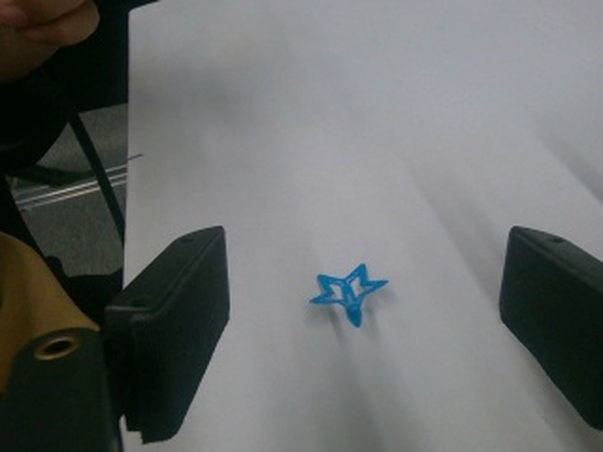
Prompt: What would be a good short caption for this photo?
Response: Reaching for a tiny star

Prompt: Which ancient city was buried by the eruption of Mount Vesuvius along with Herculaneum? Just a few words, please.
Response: The Roman city of Pompeii

Prompt: What's the length of the vector from the surface at <277, 189> to the surface at <507, 76>? (in mm) Digits only.
Response: 161

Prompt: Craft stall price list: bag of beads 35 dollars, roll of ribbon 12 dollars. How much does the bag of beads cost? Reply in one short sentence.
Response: The bag of beads costs 35 dollars.

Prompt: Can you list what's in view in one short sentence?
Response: There is a small blue star-shaped object on a white surface, dark gripper jaws, part of a person's hand, and a grey floor.

Prompt: How long would a straight line from the white tabletop seen at <300, 113> to the small blue star-shaped clip seen at <347, 292> be? (in mm) Digits only.
Response: 126

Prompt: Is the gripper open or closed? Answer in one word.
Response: Open

Prompt: Could you estimate how far the surface at <504, 232> is from the camera? (in mm) Digits only.
Response: 179

